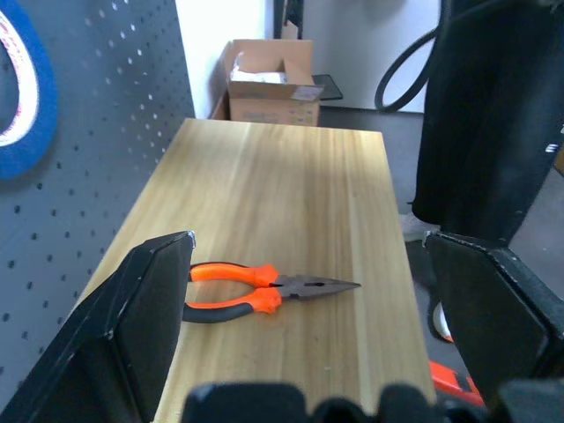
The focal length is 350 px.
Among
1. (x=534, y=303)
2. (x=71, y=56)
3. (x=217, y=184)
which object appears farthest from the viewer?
(x=217, y=184)

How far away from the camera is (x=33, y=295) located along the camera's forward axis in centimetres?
24.4

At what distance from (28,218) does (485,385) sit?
0.27 metres

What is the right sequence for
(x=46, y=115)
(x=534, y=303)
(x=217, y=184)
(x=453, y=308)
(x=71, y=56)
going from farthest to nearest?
(x=217, y=184) > (x=71, y=56) > (x=46, y=115) > (x=453, y=308) > (x=534, y=303)

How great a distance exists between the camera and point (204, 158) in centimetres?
45.2

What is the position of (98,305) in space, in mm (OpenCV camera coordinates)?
(-35, 17, 66)

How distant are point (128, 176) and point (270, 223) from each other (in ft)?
0.51

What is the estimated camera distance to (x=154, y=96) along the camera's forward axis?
409 millimetres

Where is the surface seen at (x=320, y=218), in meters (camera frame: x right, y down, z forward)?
(0.041, 0.005, 0.376)

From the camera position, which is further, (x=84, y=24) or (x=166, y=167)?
(x=166, y=167)

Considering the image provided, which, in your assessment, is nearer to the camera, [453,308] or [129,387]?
[129,387]

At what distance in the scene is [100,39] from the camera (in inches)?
11.70

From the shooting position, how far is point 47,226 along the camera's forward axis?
25.1 cm

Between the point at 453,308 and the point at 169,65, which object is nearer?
the point at 453,308

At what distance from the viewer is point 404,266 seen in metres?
0.33

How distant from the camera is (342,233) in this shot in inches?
14.21

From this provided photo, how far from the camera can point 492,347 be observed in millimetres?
74

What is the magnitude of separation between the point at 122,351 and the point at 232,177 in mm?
370

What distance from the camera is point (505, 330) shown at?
2.77 inches

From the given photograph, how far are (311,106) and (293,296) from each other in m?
1.17

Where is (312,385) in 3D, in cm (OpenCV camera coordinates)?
(2.2, 12.4, 25.2)

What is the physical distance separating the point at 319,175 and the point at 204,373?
0.26 m

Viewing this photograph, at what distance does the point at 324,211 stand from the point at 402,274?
4.19 inches
